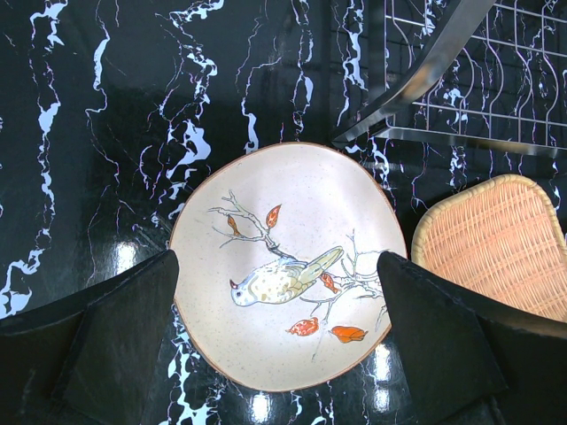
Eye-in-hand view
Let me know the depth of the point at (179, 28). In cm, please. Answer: 32.7 cm
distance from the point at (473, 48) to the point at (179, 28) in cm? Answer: 34.2 cm
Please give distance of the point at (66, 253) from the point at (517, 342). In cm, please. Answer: 32.5 cm
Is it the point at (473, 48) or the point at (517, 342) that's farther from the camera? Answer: the point at (473, 48)
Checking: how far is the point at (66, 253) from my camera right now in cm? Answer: 29.3 cm
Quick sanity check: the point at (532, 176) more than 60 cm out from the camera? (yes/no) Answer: no
